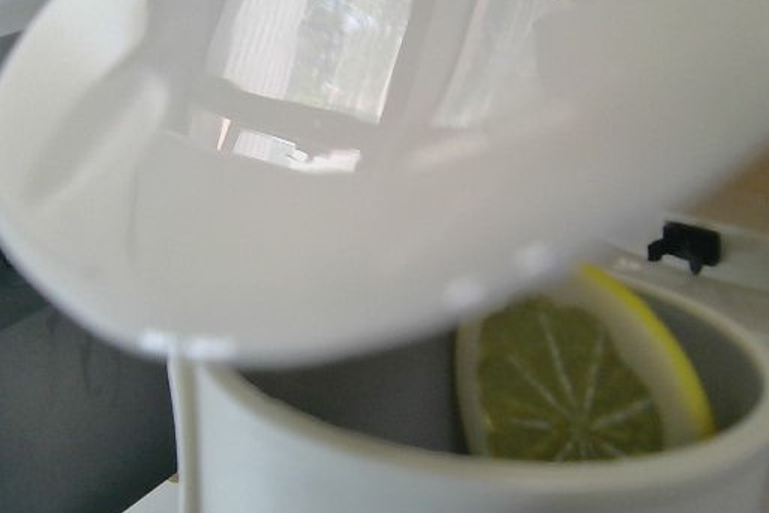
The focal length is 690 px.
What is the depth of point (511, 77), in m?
0.244
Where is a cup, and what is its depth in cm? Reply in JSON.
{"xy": [333, 491], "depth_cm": 9.9}
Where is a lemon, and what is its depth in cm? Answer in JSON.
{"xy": [573, 372], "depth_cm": 14.3}
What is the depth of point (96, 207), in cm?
19.4
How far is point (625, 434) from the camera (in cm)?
13.7
